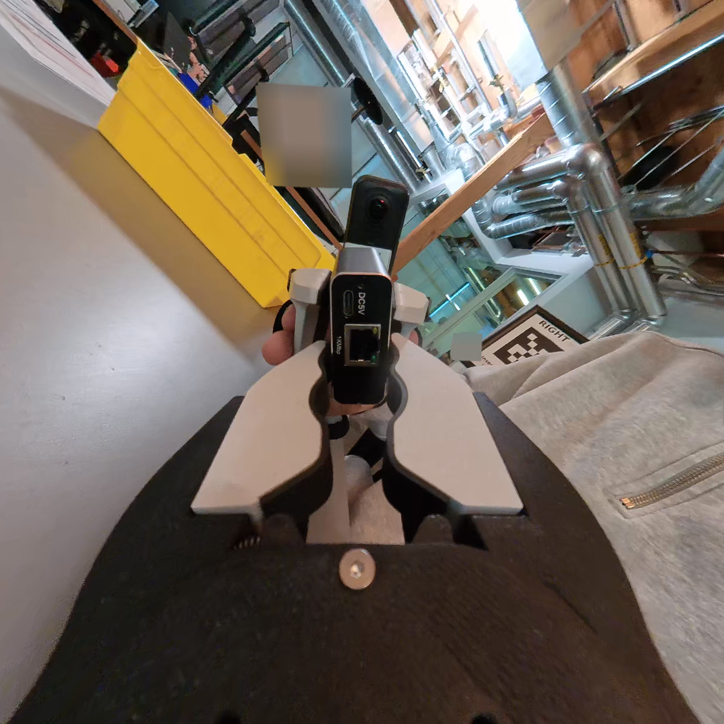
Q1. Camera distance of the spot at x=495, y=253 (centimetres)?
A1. 426 centimetres

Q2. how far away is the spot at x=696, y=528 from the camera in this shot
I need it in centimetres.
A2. 20 centimetres

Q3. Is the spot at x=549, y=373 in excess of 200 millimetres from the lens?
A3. Yes

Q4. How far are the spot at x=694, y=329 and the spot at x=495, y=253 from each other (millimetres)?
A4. 2365 millimetres

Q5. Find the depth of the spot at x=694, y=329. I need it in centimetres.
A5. 242 centimetres

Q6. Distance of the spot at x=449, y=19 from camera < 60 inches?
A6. No

